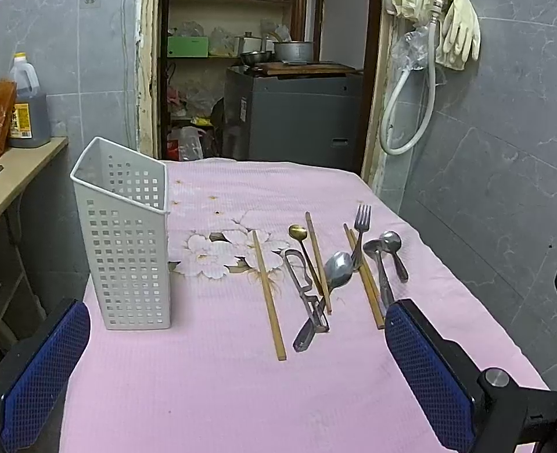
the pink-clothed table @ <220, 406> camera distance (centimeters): 27.4
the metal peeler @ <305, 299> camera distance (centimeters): 40.7
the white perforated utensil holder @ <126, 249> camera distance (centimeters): 28.4
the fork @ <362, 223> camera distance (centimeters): 58.4
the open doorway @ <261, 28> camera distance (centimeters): 197.6
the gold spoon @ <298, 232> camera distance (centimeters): 52.4
